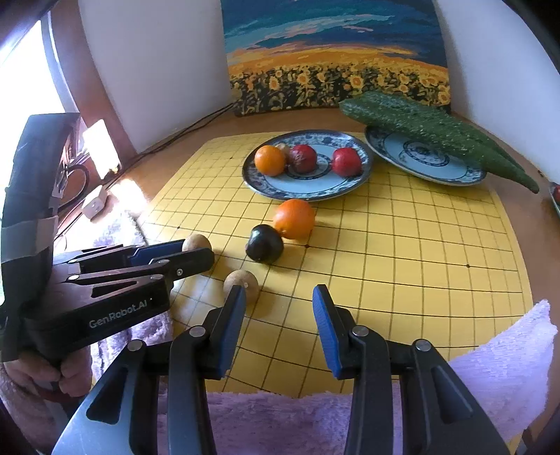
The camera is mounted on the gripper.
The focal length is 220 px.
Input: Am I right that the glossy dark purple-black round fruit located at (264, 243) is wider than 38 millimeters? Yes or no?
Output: no
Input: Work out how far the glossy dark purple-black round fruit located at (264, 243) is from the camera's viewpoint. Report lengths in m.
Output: 0.149 meters
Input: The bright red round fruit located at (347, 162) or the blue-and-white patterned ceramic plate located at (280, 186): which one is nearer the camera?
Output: the bright red round fruit
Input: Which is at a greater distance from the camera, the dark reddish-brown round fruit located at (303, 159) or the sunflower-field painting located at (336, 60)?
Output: the sunflower-field painting
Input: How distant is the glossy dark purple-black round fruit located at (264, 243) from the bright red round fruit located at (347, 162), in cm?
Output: 11.2 centimeters
